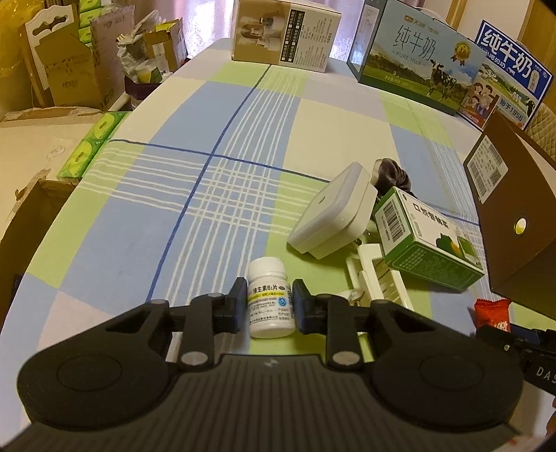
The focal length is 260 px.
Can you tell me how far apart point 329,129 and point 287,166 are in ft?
0.336

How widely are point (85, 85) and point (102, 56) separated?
125mm

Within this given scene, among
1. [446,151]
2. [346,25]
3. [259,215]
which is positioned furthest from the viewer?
[346,25]

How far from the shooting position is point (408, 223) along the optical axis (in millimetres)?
156

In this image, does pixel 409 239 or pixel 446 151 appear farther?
pixel 446 151

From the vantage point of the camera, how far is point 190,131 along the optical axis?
271mm

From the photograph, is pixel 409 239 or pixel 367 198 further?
pixel 367 198

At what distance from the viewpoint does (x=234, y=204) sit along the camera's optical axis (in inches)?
8.61

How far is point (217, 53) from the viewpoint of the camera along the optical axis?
17.15 inches

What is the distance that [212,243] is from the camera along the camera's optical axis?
0.193 metres

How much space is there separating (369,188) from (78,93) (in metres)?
1.074

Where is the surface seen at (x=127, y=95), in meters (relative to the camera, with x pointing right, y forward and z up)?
(-0.613, 0.887, 0.536)

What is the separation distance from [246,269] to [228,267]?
0.013 m

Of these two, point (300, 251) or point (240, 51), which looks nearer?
point (300, 251)

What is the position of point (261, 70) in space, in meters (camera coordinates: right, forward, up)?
(-0.017, 0.404, 0.268)

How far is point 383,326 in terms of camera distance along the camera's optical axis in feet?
0.248

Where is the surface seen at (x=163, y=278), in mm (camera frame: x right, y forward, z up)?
(-76, 169, -40)

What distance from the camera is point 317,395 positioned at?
48mm

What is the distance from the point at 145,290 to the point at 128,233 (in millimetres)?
53

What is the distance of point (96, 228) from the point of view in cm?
18.1

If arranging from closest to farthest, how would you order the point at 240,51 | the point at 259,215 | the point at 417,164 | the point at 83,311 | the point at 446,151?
the point at 83,311
the point at 259,215
the point at 417,164
the point at 446,151
the point at 240,51

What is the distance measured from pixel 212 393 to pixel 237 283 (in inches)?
3.76

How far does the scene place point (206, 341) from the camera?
0.226 feet
